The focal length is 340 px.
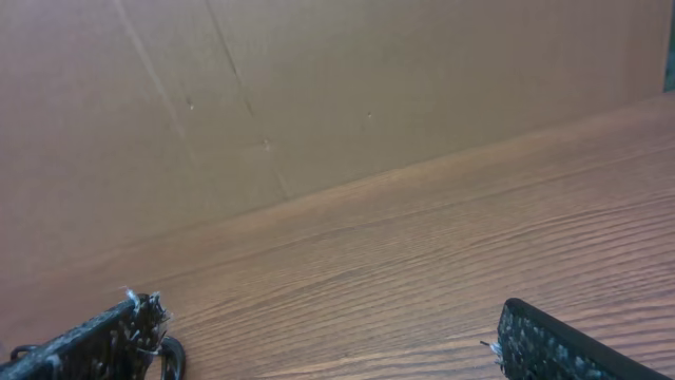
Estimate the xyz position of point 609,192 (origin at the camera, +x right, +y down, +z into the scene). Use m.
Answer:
(0.315, 0.005, 0.389)

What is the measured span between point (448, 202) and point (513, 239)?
0.382 feet

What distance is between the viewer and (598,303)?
27.6cm

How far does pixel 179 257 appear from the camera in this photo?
593 millimetres

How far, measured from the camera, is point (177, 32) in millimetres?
546

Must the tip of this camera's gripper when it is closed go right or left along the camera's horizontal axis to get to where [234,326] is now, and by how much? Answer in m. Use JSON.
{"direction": "left", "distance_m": 0.114}

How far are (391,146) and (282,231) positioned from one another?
0.245 meters

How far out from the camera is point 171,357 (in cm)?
34.9

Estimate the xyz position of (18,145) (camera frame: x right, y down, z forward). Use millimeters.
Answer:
(-589, -81, 631)

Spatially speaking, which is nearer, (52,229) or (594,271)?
(594,271)

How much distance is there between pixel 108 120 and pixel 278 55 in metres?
0.334

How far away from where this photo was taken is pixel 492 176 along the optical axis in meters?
0.500

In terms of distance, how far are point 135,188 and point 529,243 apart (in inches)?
26.40

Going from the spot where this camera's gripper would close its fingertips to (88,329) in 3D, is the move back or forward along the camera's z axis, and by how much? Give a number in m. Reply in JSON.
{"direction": "back", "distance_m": 0.024}

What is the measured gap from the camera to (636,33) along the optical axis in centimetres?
52.2

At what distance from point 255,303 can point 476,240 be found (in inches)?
10.68

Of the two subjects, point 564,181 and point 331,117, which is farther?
point 331,117

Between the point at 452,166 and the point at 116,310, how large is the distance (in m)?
0.555

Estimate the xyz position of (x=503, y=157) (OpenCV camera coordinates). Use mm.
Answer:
(269, -49, 541)

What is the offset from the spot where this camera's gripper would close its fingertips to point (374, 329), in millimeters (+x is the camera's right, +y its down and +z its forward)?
(39, 100, 230)

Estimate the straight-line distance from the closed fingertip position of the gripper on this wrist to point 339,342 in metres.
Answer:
0.256

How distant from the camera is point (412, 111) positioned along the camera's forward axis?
587 mm

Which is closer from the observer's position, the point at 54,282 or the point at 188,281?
the point at 188,281

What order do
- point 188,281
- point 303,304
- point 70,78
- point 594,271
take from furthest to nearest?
point 70,78
point 188,281
point 303,304
point 594,271

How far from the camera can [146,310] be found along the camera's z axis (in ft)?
0.280

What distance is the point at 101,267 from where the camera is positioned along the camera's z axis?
66.1 centimetres

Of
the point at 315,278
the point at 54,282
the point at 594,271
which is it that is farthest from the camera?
the point at 54,282
